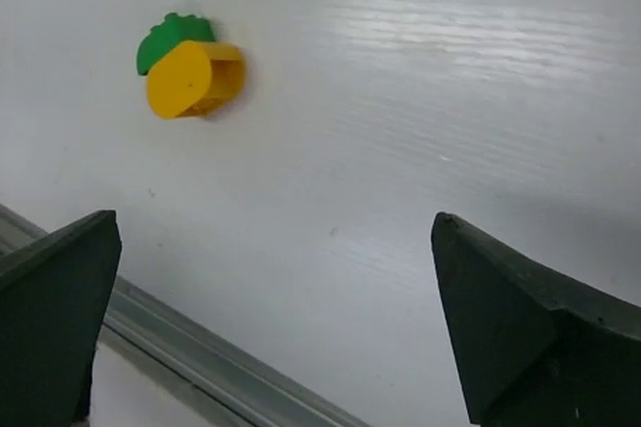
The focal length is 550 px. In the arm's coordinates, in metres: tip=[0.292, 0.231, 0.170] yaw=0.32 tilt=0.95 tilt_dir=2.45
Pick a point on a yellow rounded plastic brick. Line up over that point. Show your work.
Yellow rounded plastic brick: pixel (200, 74)
Spot straight below the gripper: (469, 168)
Error right in the picture ≈ -0.153 m
Error up in the picture ≈ 0.047 m
Picture right, in the arm's axes = (cos(yaw), sin(yaw)) = (cos(0.32), sin(0.32)) = (0.949, 0.315)
Picture up, in the arm's axes = (-sin(yaw), cos(yaw)) = (-0.315, 0.949)
Move = error right × picture right + error up × picture up = -0.153 × (0.949, 0.315) + 0.047 × (-0.315, 0.949) = (-0.160, -0.004) m
Target = tip + move = (0.292, 0.231) + (-0.160, -0.004) = (0.132, 0.227) m
Length of the move = √((-0.160)² + (-0.004)²) = 0.160 m
Lined up to begin with (within 0.02 m)? 0.160 ≥ 0.02, so no
